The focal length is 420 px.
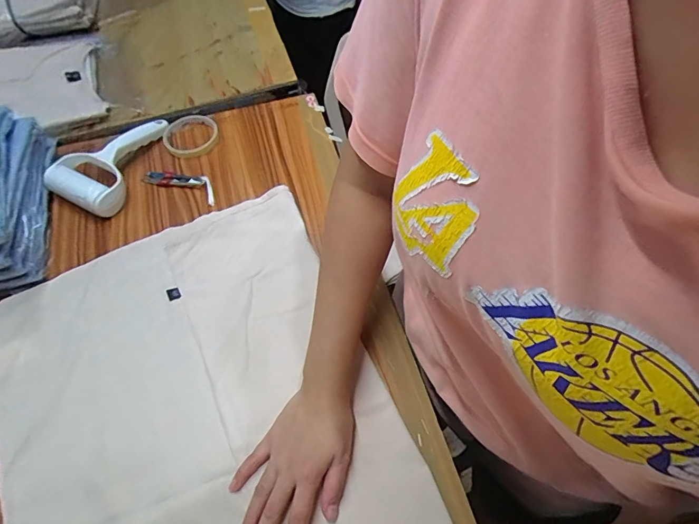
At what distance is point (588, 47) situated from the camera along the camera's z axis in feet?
0.52

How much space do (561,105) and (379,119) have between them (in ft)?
0.54

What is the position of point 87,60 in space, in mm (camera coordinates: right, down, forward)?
(-480, -370, 763)

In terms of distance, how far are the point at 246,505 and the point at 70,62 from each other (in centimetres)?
79.3

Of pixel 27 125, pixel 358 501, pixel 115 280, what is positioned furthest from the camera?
pixel 27 125

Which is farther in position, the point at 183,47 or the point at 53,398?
the point at 183,47

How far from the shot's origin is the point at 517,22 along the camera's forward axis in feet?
0.59

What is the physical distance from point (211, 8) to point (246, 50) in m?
0.21

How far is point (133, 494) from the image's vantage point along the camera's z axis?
1.351ft

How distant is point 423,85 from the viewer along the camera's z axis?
8.79 inches

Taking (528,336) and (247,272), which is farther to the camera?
(247,272)

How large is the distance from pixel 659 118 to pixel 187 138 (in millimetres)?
663

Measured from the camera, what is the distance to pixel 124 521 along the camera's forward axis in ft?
1.31

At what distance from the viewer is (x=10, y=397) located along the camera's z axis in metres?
0.46

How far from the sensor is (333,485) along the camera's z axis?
39.2cm

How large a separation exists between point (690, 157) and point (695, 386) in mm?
81

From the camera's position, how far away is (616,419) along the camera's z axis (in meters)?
0.17

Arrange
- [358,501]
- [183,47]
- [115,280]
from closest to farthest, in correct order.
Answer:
[358,501]
[115,280]
[183,47]

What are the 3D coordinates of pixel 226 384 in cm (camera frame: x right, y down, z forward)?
(-13.5, 13.5, 45.8)

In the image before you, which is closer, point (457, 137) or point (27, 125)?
point (457, 137)

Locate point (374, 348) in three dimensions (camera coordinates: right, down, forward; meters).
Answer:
(0.029, 0.100, 0.483)

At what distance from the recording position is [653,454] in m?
0.17

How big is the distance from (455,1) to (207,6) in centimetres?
90.7
